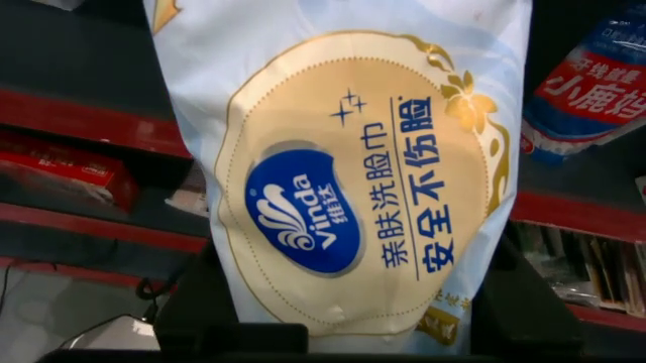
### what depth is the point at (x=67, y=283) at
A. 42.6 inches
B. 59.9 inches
A.

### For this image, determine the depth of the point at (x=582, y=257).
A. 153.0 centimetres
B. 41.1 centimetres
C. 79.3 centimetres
C.

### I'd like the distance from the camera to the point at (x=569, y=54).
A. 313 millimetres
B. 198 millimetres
A.

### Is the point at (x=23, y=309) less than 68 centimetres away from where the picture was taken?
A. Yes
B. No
B.

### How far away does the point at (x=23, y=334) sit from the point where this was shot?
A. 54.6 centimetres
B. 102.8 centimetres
B.

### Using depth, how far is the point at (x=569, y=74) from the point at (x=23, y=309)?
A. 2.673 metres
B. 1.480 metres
B.

